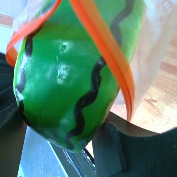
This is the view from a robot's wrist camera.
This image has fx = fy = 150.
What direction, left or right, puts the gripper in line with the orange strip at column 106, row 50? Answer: right
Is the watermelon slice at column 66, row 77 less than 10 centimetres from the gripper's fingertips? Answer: yes
